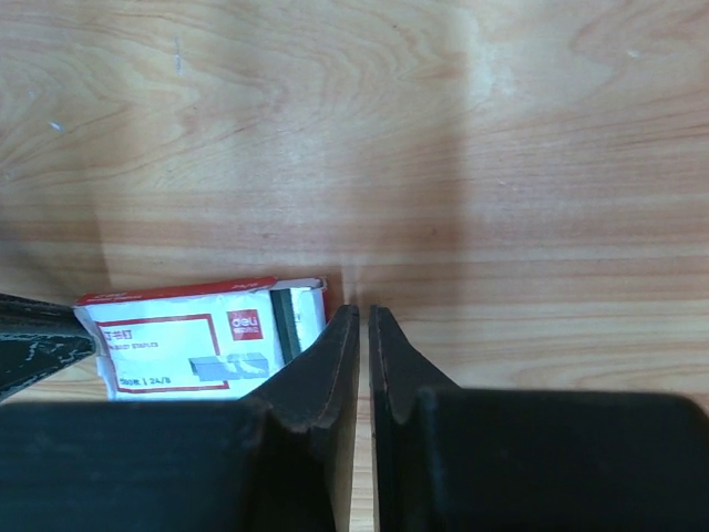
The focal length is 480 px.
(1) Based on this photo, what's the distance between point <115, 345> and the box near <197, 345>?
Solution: 29 millimeters
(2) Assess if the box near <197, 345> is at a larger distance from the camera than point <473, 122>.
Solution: yes
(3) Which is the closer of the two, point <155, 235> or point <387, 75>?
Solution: point <387, 75>
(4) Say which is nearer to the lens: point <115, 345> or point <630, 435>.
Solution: point <630, 435>
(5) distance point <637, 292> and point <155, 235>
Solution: 149 millimeters
